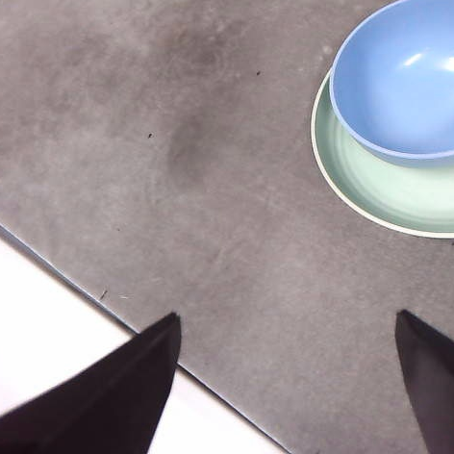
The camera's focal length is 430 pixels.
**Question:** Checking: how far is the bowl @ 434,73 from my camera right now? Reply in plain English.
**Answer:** Roughly 359 mm from the viewpoint.

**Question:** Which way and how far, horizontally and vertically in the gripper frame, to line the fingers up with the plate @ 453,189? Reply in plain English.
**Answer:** Shift 121 mm right and 22 mm down.

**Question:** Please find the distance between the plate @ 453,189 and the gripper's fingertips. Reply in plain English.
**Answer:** That's about 236 mm.

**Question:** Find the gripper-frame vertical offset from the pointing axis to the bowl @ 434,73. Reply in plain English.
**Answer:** 56 mm up.

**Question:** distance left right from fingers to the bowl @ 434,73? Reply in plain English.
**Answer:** Just about 121 mm right.

